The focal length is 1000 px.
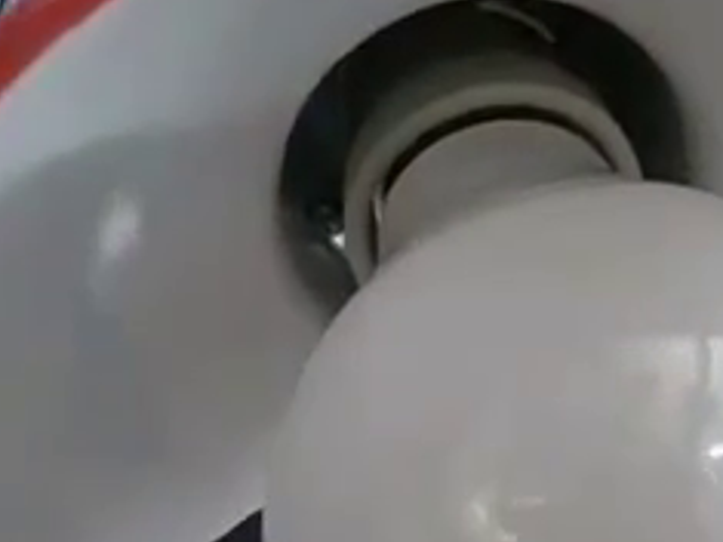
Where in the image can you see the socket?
[475, 100]

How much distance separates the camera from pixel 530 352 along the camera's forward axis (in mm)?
71

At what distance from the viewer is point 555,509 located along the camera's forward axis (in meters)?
0.07

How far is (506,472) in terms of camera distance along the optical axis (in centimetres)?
6.9

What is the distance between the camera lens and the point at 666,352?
0.07 metres

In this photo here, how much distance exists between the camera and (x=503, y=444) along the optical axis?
0.07 meters

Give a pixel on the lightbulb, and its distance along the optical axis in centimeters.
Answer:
(629, 525), 6.6 centimeters

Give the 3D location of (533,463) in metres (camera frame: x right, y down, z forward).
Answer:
(0.012, 0.014, 0.068)

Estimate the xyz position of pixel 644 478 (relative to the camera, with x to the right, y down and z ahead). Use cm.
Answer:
(2.0, 1.4, 6.6)

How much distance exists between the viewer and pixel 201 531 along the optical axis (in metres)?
0.13

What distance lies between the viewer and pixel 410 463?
72 millimetres

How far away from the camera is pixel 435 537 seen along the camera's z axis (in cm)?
7.0
